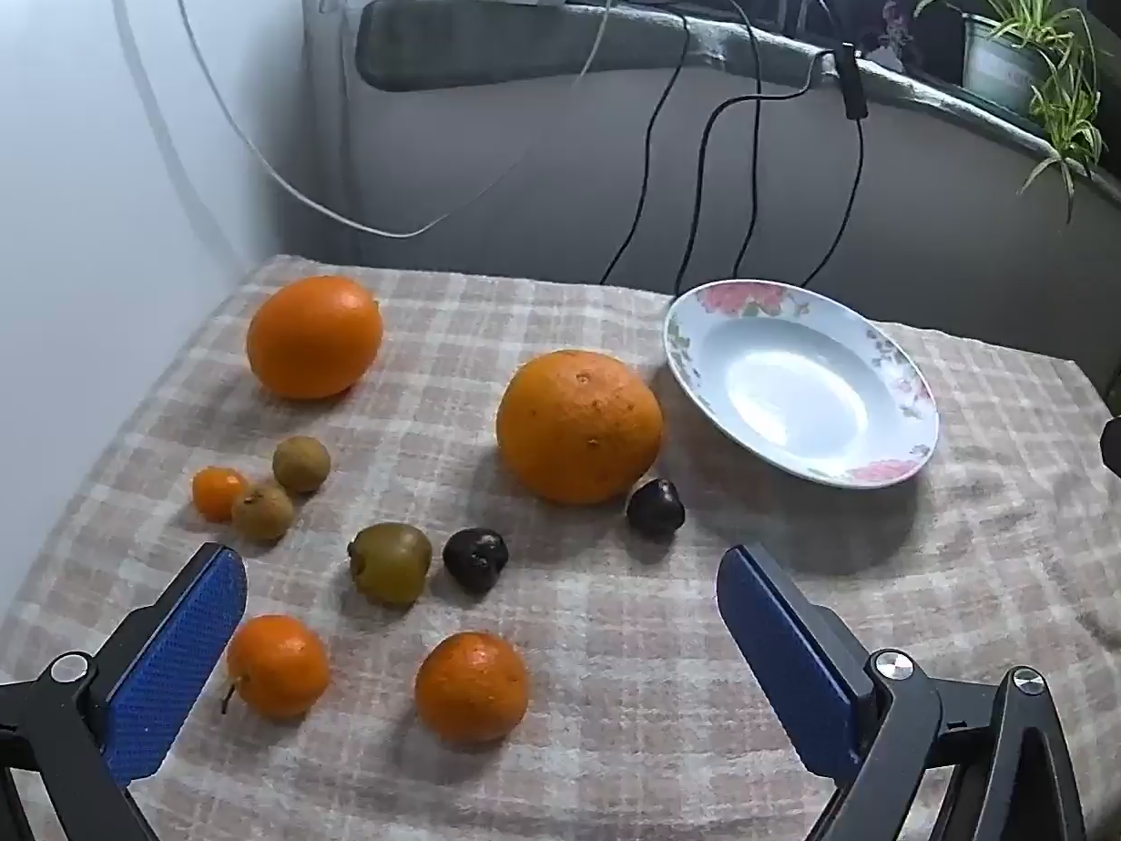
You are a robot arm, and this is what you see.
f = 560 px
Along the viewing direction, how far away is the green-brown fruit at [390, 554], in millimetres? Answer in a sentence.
The camera is separated from the green-brown fruit at [390, 554] by 203 millimetres.

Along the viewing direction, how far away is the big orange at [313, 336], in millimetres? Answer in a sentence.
The camera is separated from the big orange at [313, 336] by 275 millimetres.

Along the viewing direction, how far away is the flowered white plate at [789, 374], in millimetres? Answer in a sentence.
The camera is separated from the flowered white plate at [789, 374] by 313 millimetres.

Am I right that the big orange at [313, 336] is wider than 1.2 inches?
yes

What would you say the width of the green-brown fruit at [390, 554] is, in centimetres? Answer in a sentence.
To grasp the green-brown fruit at [390, 554], the gripper must open about 3.2 centimetres.

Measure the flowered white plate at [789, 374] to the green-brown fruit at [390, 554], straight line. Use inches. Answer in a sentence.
The estimated distance from the green-brown fruit at [390, 554] to the flowered white plate at [789, 374] is 10.3 inches.

